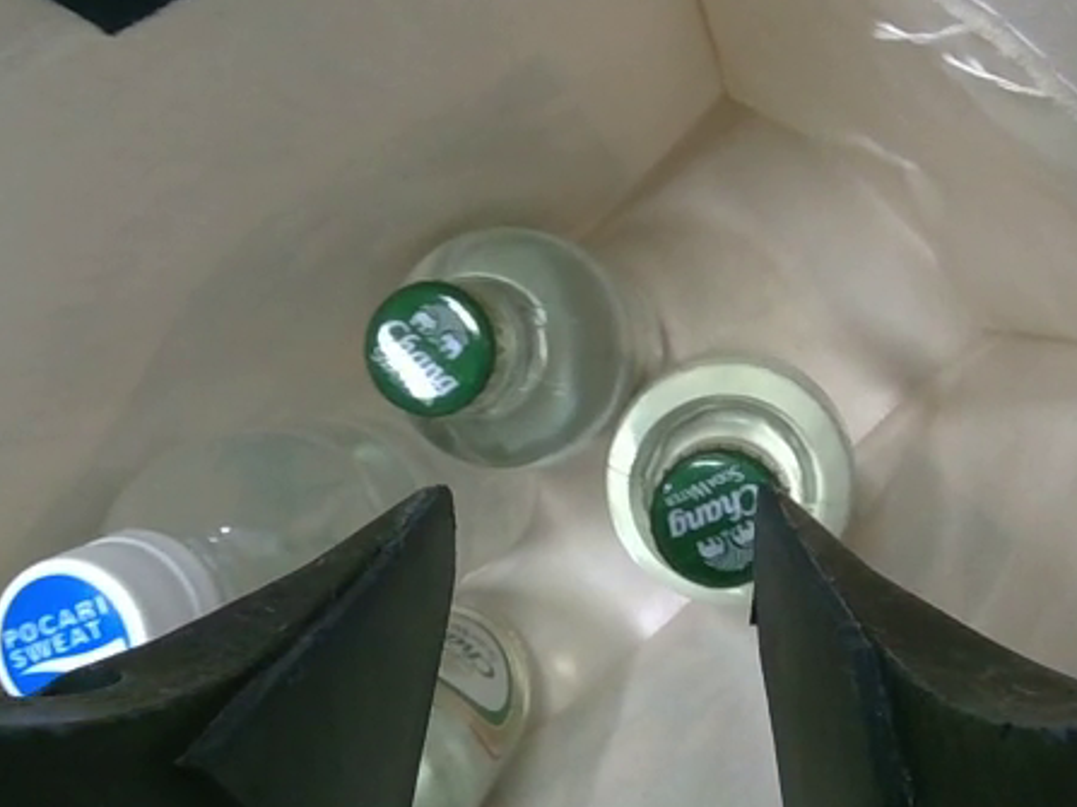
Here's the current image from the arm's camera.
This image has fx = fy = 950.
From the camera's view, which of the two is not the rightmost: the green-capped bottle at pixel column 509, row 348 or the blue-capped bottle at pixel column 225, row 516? the blue-capped bottle
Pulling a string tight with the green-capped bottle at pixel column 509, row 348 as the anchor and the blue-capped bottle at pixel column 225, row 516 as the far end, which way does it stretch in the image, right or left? left
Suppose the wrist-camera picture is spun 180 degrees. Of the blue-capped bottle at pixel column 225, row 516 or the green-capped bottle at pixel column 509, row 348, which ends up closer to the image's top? the blue-capped bottle
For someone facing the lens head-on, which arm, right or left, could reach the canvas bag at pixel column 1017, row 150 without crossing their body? left
